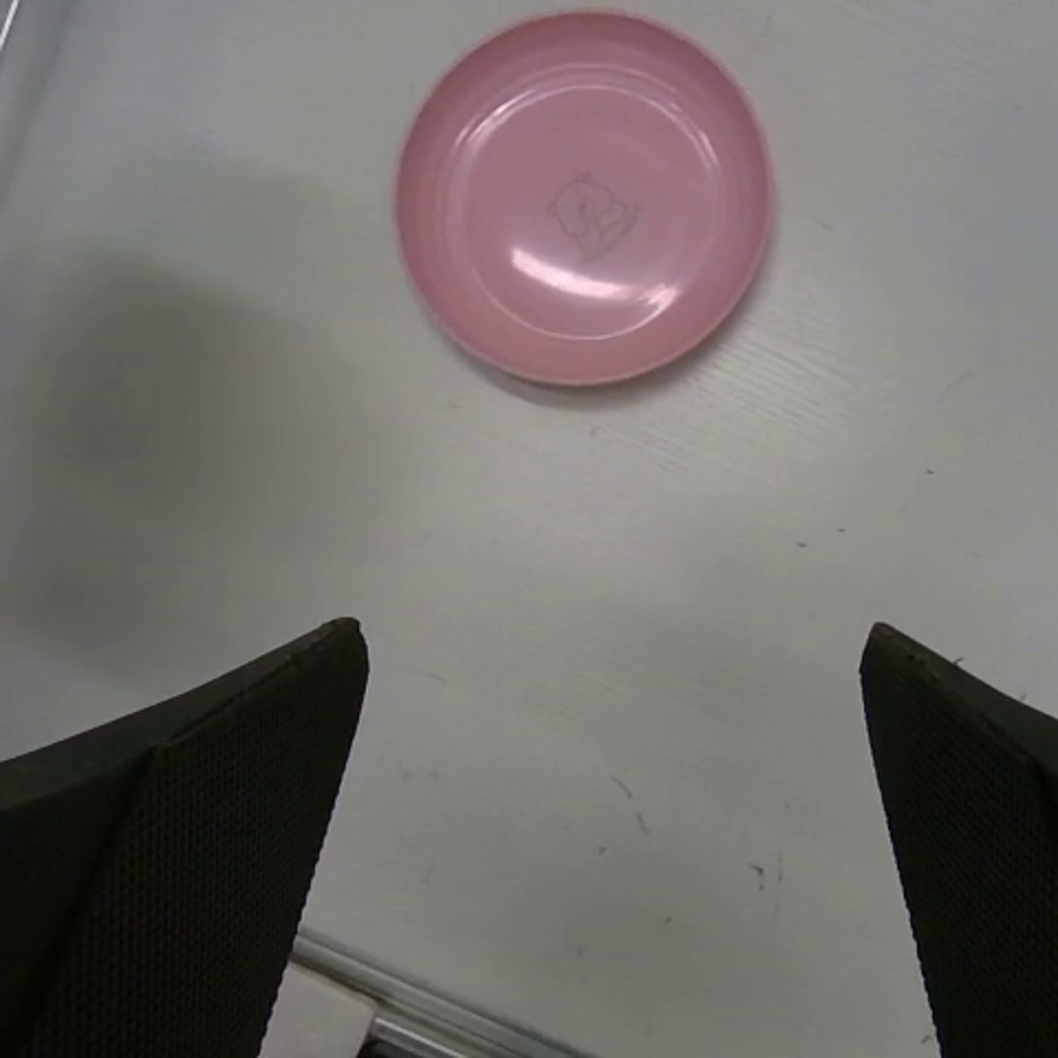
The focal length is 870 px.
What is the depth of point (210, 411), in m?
0.48
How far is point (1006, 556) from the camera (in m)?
0.46
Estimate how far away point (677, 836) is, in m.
0.46
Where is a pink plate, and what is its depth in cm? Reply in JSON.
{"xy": [587, 166], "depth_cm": 47.4}
